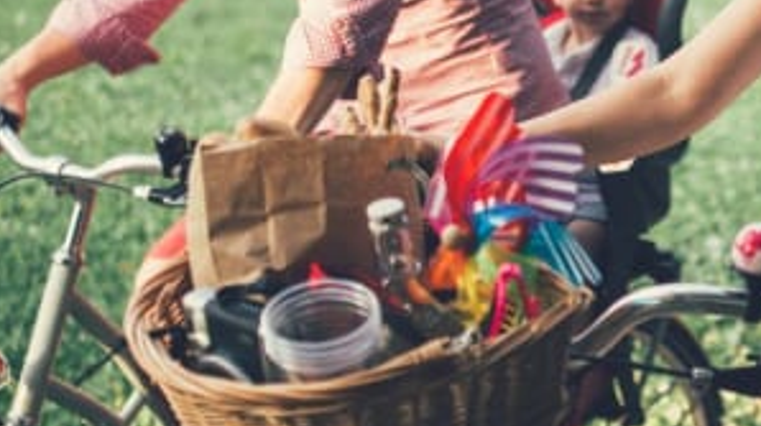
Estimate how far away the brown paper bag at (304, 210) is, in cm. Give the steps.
Edges: (184, 216), (422, 209)
Real size ≈ 21.7 cm
Apparent size = √((422 - 184)² + (216 - 209)²) = 238 px
Focal length ≈ 1880 px
Depth = focal length × real size / apparent size = 1880 × 21.7 / 238 = 171.4 cm
